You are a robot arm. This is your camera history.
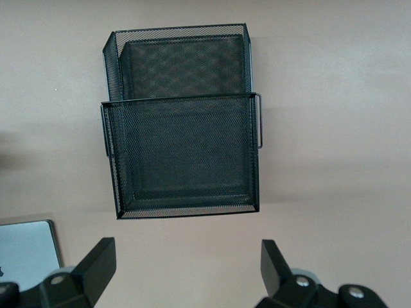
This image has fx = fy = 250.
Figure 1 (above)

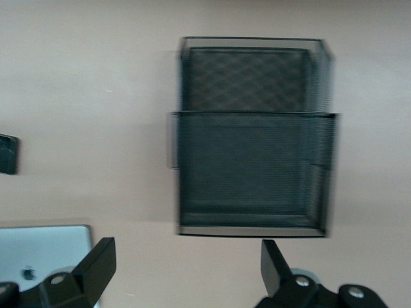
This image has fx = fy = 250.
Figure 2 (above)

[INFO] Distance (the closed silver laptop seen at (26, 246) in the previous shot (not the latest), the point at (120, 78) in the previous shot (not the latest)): 18.4 inches
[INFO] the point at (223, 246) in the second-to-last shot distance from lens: 23.4 inches
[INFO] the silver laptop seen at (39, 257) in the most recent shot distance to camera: 22.2 inches
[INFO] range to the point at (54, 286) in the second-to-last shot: 4.0 inches
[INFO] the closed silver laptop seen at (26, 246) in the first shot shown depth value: 23.1 inches
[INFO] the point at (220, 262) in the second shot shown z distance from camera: 22.4 inches
